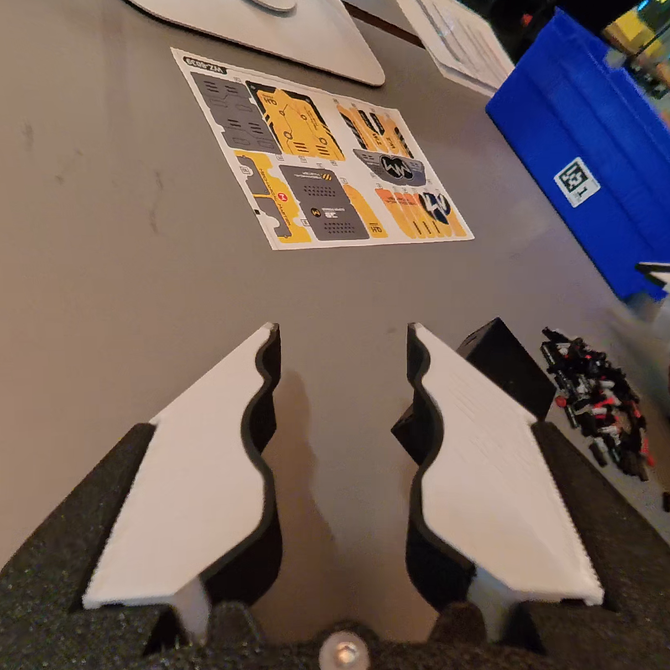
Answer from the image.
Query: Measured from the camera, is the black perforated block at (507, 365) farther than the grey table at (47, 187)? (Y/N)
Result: Y
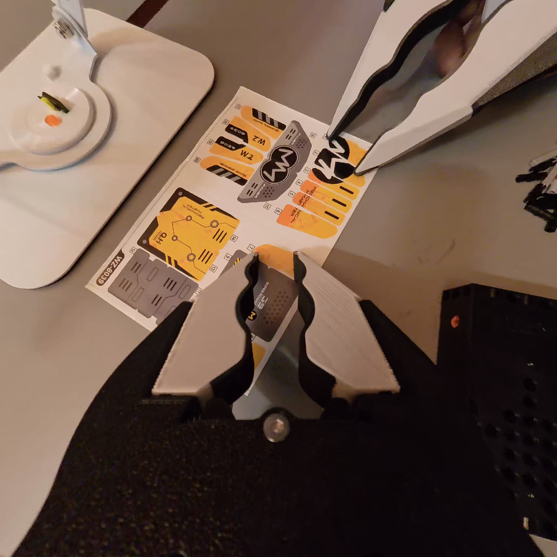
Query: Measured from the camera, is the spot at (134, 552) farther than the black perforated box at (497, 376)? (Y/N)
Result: N
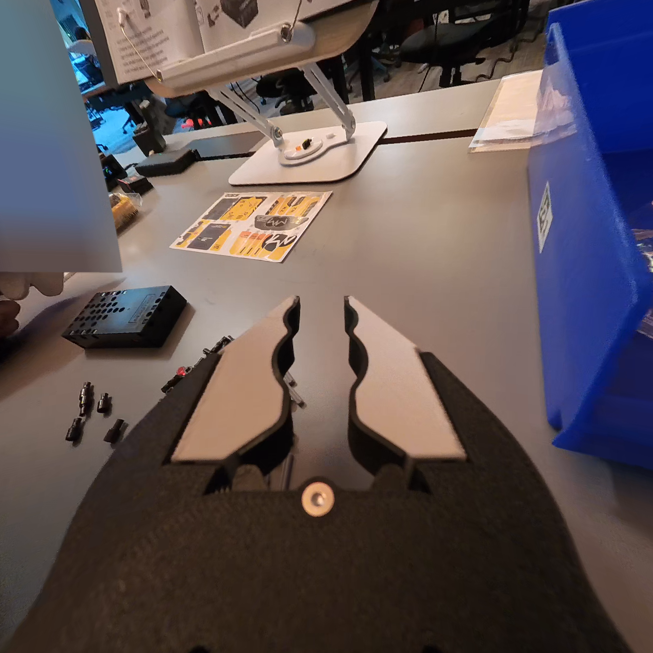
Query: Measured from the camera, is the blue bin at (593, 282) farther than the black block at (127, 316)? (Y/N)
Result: N
